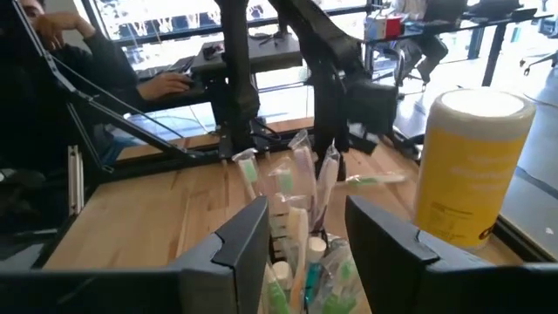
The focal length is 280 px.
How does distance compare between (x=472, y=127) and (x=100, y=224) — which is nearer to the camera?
(x=472, y=127)

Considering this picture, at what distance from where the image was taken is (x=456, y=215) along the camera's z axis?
374 mm

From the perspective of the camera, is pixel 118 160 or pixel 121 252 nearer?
pixel 121 252

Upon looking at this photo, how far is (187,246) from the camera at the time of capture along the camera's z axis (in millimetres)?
478

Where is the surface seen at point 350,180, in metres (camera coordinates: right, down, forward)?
(0.137, 0.050, 0.580)

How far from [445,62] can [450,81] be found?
0.570 meters

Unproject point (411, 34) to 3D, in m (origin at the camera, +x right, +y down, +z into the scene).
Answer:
(0.959, -0.925, 2.120)

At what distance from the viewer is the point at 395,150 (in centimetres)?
66.3

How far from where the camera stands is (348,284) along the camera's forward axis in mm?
244

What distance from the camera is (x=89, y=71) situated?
3.332ft

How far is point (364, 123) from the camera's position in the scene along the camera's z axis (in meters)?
0.412

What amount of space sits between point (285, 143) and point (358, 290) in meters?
0.509

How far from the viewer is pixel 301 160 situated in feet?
1.030

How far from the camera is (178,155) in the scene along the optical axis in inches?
27.08

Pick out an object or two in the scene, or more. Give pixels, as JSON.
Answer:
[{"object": "person", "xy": [52, 39]}]

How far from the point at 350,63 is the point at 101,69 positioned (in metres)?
0.991

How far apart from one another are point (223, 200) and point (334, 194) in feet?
0.732

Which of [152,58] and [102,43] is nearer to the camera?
[102,43]
